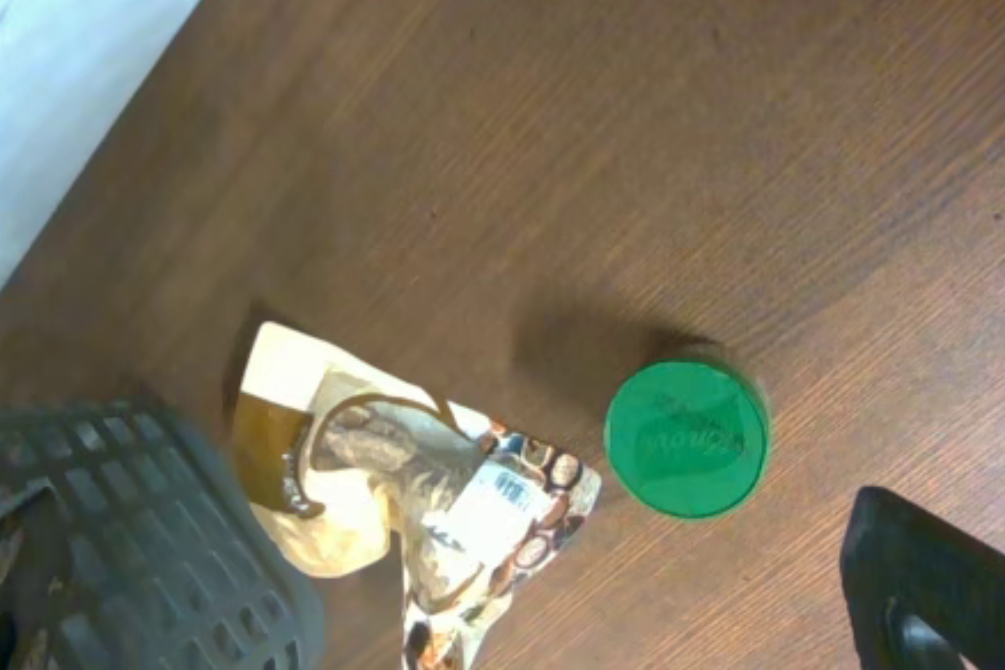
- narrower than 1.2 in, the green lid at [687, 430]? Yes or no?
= no
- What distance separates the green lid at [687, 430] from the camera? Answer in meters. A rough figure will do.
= 0.31
